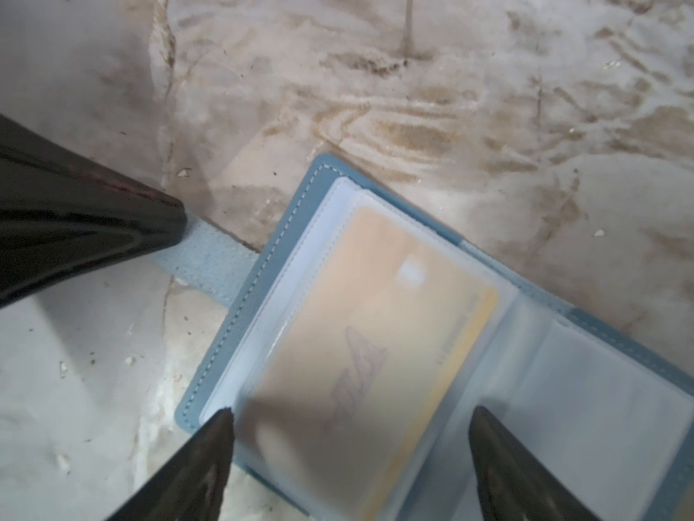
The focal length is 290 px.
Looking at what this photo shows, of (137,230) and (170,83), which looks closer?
(137,230)

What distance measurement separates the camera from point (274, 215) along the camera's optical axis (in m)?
0.108

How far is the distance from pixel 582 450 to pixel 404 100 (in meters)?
0.125

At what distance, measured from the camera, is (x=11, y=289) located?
8.0 centimetres

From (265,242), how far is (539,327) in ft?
0.322

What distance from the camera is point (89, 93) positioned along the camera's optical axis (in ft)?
0.374

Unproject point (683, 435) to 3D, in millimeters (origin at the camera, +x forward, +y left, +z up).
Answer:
(91, -106, -52)

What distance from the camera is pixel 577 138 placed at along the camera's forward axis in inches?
4.09

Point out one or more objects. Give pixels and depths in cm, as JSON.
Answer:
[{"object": "slate-blue card holder", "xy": [258, 289], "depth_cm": 10.1}, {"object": "yellow-tan credit card", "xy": [375, 324], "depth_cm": 9.7}]

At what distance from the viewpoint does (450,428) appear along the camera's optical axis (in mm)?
95

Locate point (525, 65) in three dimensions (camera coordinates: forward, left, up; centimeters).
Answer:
(10.6, -6.6, 6.8)

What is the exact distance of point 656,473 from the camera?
0.091 m

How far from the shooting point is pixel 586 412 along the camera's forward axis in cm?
9.2

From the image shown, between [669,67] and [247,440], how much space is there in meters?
0.194

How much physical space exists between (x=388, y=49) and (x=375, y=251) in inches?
2.86

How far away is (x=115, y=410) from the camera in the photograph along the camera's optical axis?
10.8cm

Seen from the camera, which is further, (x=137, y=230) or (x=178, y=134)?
(x=178, y=134)
